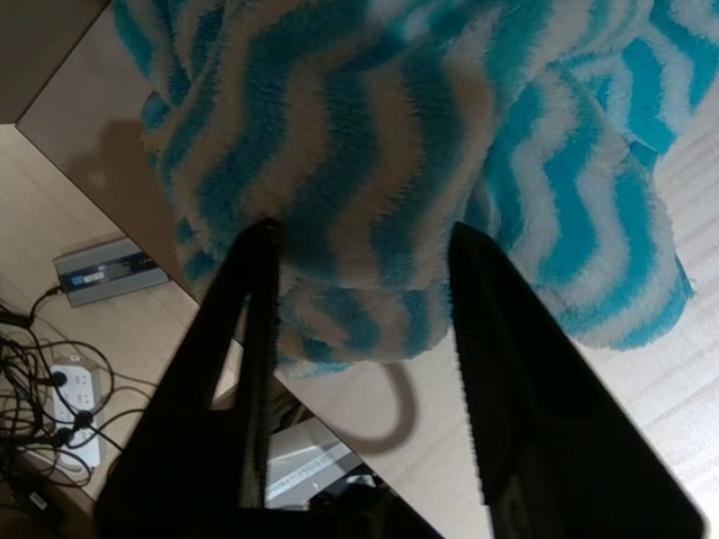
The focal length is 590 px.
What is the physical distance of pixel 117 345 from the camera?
42.53 inches

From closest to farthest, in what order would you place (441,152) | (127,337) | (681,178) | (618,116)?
(441,152)
(618,116)
(681,178)
(127,337)

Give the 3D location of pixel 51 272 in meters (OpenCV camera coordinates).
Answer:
(-0.575, 0.005, 1.045)

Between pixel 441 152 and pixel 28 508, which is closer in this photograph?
pixel 441 152

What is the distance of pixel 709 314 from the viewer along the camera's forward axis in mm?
252

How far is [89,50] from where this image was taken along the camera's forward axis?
0.226 m

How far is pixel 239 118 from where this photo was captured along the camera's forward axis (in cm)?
12.9

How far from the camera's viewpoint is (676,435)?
0.268 meters

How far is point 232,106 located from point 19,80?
14.0 cm

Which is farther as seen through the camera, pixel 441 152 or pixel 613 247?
pixel 613 247

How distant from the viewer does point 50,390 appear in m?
1.103

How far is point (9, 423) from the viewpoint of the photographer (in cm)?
112.5

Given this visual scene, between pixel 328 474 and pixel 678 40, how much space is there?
0.808 metres

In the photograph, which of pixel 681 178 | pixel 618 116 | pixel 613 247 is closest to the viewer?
pixel 613 247

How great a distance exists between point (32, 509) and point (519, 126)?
4.415 feet

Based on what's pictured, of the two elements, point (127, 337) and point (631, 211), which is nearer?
point (631, 211)

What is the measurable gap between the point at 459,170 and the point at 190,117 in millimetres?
65

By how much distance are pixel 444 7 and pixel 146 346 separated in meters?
1.058

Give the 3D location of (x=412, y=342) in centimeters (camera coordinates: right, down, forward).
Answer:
(1.4, 2.0, 16.1)

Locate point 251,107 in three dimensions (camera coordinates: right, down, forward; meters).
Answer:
(-0.024, -0.036, 0.128)

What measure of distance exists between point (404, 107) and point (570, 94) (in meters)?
0.057

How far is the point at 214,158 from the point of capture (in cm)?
13.3

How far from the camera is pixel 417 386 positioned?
264 millimetres
